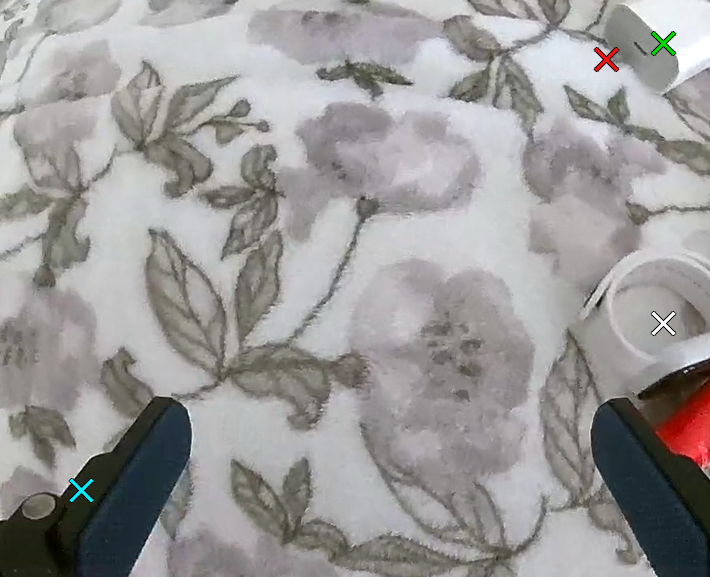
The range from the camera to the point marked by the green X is 6.0 inches.
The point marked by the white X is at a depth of 6.0 inches.
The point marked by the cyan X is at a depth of 2.9 inches.
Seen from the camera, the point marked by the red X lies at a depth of 6.9 inches.
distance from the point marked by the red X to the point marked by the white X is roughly 4.5 inches
